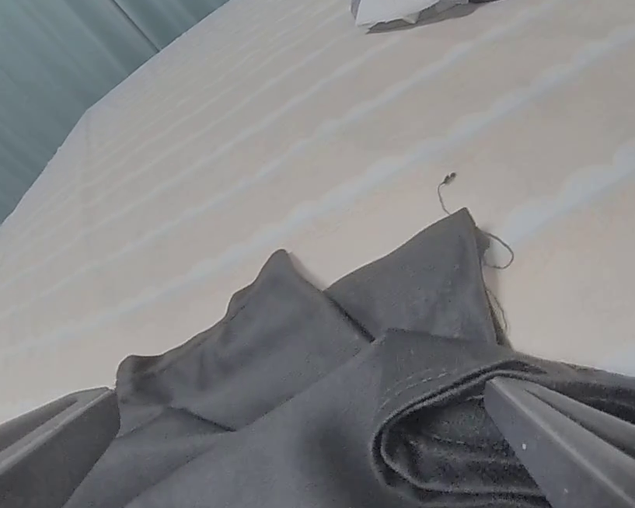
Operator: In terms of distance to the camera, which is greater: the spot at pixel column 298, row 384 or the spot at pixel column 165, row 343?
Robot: The spot at pixel column 165, row 343.
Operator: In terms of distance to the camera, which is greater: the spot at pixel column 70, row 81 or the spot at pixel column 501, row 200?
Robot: The spot at pixel column 70, row 81.
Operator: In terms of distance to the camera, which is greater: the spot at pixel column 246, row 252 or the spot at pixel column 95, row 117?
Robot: The spot at pixel column 95, row 117.
